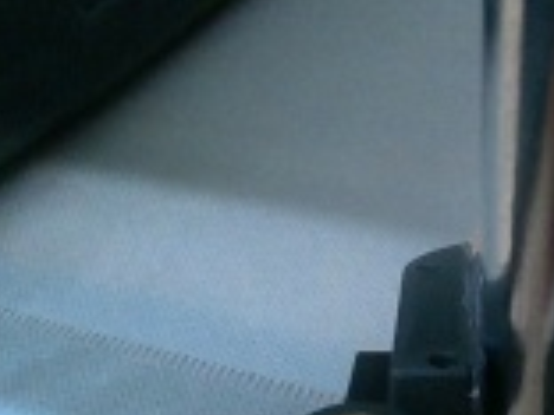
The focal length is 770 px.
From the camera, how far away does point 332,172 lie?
0.665 ft

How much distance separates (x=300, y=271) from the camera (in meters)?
0.179

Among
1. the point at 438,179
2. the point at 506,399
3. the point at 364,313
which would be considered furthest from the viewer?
the point at 438,179

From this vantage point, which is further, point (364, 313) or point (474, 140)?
point (474, 140)

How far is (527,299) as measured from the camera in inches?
2.61

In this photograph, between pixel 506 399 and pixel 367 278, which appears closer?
pixel 506 399

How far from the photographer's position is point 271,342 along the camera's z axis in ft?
0.545

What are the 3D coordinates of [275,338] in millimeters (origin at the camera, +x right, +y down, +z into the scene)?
(0, 28, 167)

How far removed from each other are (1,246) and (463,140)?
0.388 feet

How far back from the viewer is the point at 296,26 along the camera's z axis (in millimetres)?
256

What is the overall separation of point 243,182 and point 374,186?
3.4 cm

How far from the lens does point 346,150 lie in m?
0.208

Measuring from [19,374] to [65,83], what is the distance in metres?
0.087

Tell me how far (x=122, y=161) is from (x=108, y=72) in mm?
31

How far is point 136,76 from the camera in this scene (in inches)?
9.88

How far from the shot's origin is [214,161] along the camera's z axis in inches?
8.43

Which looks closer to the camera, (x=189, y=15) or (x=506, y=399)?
(x=506, y=399)

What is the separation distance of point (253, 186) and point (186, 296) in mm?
38

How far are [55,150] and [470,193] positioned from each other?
11.5cm

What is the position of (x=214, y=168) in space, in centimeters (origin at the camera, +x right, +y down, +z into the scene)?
(-1.5, -1.0, 21.3)

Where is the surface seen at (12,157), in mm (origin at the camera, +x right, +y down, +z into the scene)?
(-68, -12, 226)

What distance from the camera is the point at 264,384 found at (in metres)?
0.158

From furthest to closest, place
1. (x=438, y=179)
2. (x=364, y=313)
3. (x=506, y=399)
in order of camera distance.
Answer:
(x=438, y=179), (x=364, y=313), (x=506, y=399)
